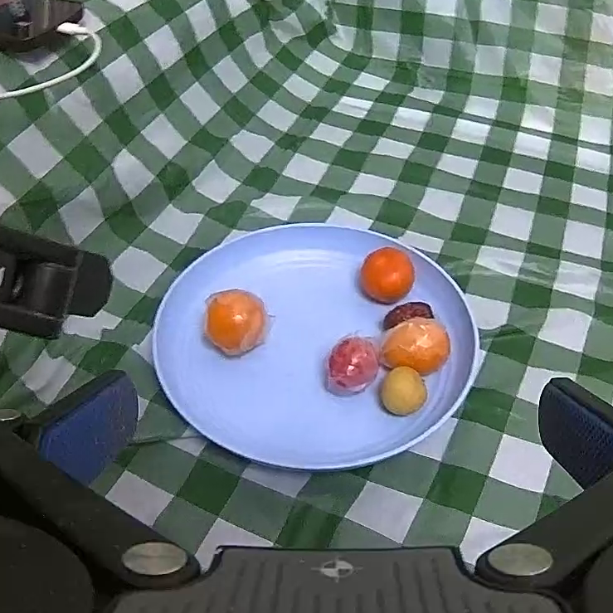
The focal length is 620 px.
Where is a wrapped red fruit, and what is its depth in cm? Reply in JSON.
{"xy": [351, 365], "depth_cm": 34.9}
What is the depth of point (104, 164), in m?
0.426
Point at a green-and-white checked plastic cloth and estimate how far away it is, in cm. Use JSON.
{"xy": [511, 110], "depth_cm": 62.1}
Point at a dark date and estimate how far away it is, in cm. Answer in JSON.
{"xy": [409, 315], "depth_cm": 38.7}
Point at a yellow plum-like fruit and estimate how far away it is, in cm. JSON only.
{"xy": [403, 390], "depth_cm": 34.2}
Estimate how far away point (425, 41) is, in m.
0.656
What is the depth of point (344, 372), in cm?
34.7
